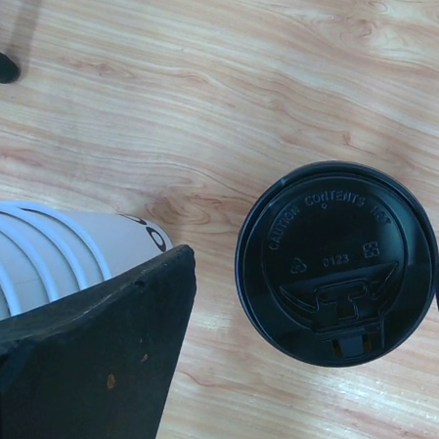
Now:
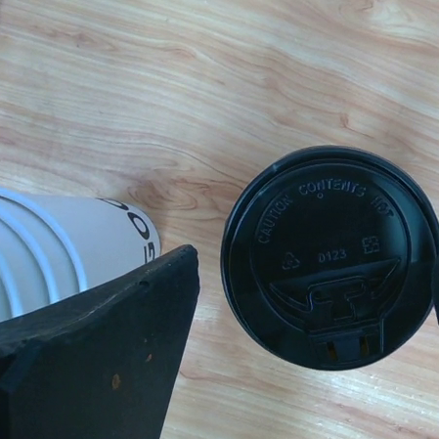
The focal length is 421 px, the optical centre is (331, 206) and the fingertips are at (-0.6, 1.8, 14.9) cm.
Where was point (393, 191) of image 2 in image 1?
[390, 200]
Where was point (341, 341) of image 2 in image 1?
[345, 339]
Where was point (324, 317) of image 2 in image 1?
[329, 316]
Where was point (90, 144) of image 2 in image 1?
[111, 164]
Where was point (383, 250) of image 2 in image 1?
[382, 255]
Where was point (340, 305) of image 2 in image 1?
[344, 306]
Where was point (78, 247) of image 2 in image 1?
[105, 257]
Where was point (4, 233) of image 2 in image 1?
[44, 244]
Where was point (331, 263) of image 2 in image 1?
[335, 267]
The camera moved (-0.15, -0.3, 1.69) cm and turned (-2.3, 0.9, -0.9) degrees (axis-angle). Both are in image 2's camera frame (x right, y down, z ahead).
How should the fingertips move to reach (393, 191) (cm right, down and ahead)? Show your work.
Match in image 1: (390, 200)
Lens distortion: small
With the camera's turn undone = (390, 200) rotated by (2.3, -0.9, 0.9) degrees = (384, 184)
Shift in x = 384 − 393 = -9 px, too small to triangulate
Depth by eye ≈ 14.2 cm
Right of the camera = (x − centre x) × depth / focal length = (393 − 331) × 14.2 / 421 = 2.1 cm
Down from the camera = (y − centre y) × depth / focal length = (191 − 206) × 14.2 / 421 = -0.5 cm
Offset = (right, down, depth) − fingertips = (2.1, -0.5, 14.2) − (-0.6, 1.8, 14.9) = (2.7, -2.3, -0.7) cm
Between the fingers? no
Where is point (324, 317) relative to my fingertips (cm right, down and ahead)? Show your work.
Match in image 1: (329, 316)
Lens distortion: small
With the camera's turn undone = (329, 316) rotated by (2.3, -0.9, 0.9) degrees = (321, 298)
Shift in y = 298 − 317 = -19 px
Pixels from centre = 298 − 206 = 92 px
Depth = (focal length × move down − pixels from centre × move ahead) / shift = (421 × (-0.3) − 92 × 1.69) / (-19) = (-126.3 − 155.48) / (-19) = -281.78 / (-19) = 14.8 cm
Right of the camera = (x − centre x) × depth / focal length = (324 − 331) × 14.8 / 421 = -0.2 cm
Down from the camera = (y − centre y) × depth / focal length = (317 − 206) × 14.8 / 421 = 3.9 cm
Offset = (right, down, depth) − fingertips = (-0.2, 3.9, 14.8) − (-0.6, 1.8, 14.9) = (0.4, 2.1, -0.1) cm
Between the fingers? maybe
